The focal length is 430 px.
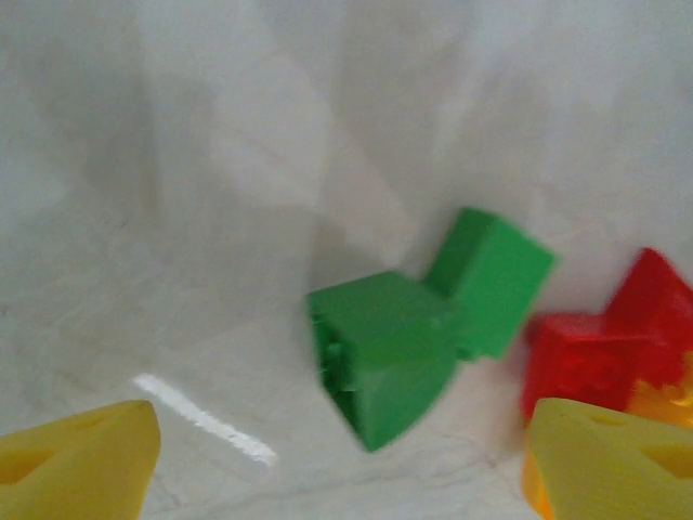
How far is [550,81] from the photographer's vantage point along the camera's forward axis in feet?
0.432

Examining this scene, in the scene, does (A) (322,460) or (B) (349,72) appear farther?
(A) (322,460)

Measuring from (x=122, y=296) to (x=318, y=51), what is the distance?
7.5 centimetres

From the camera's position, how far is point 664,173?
6.53 inches

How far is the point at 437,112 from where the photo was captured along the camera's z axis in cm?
11.9

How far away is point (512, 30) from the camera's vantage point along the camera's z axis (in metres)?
0.121

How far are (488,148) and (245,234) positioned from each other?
0.256 ft

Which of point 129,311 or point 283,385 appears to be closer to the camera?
point 129,311

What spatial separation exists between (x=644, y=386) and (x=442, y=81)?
151 millimetres

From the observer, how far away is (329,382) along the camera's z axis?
0.113 meters

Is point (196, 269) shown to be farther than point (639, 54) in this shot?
No

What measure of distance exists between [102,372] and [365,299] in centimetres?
6.8

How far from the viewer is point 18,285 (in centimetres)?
9.1

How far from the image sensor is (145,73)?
8.9cm

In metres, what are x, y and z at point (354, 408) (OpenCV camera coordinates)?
(0.003, 0.035, 0.101)

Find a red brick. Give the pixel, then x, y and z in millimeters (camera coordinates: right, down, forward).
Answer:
(606, 347), at (92, 30, 145)

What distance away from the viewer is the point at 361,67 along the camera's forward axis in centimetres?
10.7

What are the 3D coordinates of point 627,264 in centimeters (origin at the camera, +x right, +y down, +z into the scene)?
(11.8, 0.1, 17.3)
